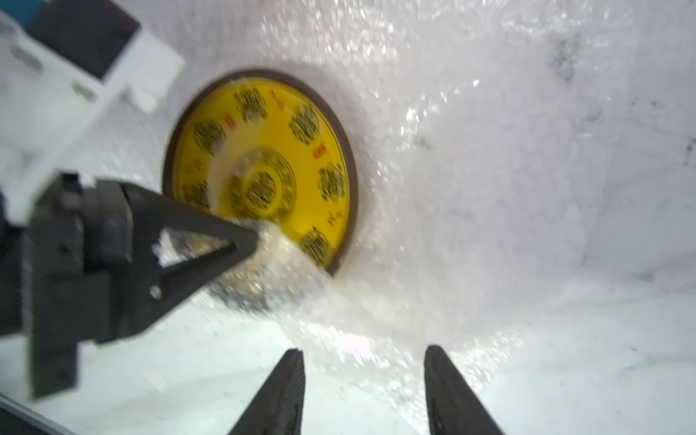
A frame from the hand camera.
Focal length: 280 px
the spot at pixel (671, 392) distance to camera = 13.9cm
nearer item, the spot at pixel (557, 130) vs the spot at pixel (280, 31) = the spot at pixel (557, 130)
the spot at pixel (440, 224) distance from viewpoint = 17.2cm
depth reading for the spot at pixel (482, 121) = 15.9cm
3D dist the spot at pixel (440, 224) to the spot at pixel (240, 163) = 14.9cm
